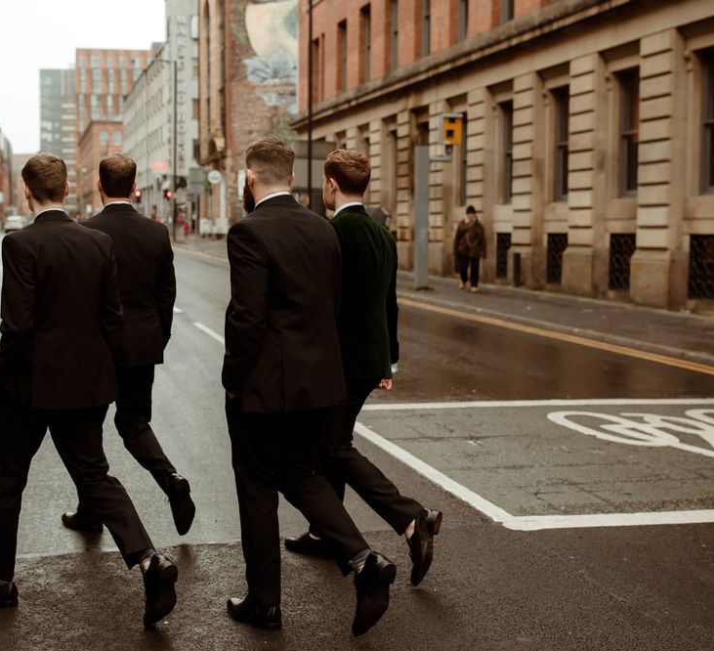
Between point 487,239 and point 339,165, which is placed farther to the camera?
point 487,239

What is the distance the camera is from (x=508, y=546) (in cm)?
552

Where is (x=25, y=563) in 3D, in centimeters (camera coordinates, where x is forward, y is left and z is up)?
(525, 156, -112)

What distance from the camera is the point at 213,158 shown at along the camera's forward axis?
253 feet

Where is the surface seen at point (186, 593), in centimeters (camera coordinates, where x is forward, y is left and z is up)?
(482, 74, -116)

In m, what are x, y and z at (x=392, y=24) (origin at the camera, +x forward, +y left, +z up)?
(36.61, -1.15, 9.86)

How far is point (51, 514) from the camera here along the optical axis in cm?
612

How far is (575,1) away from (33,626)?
857 inches

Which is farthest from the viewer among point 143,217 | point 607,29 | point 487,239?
point 487,239

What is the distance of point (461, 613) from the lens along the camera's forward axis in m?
4.60

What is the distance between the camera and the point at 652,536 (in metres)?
5.73

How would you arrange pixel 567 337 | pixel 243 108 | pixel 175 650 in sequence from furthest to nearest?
pixel 243 108, pixel 567 337, pixel 175 650

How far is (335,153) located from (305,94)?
42399 millimetres

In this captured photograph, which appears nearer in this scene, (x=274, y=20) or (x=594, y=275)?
(x=594, y=275)

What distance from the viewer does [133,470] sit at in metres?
7.27

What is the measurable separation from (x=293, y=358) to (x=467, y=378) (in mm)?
7558

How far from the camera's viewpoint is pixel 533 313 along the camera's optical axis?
19.4m

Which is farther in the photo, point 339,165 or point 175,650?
point 339,165

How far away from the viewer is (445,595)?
15.9ft

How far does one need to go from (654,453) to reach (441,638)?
403 cm

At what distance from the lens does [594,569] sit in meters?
5.15

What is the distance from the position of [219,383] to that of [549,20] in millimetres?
16209

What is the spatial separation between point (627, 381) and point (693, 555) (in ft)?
21.5
